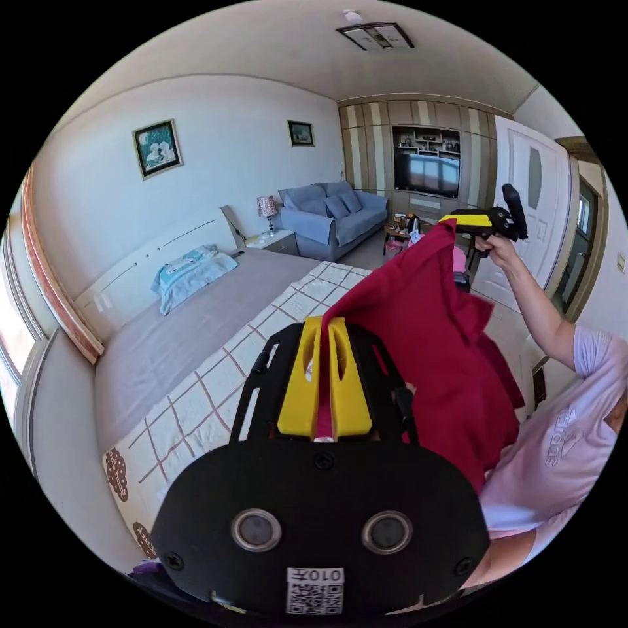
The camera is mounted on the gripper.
1. Which has the lower depth value, the point at x=447, y=204 or the point at x=326, y=235?
The point at x=326, y=235.
2. For the log: distance between the point at x=348, y=233 and the point at x=326, y=235? Give it in m.
0.39 m.
3. What is the distance between the point at x=194, y=329 and the point at x=447, y=204, measured point to point? Give it in m.
3.94 m.
4. So how far away from us is the point at x=376, y=379 in this picture? Give it in m.
0.08 m.
5. For the point at x=157, y=340 and the point at x=348, y=233, which is farther from the camera?
The point at x=348, y=233.
6. What's the camera's distance to the point at x=194, y=329? Give it in m.
0.97 m.
7. How far into the scene is the point at x=417, y=170, counting from the camera? Give it in m.
2.32 m.
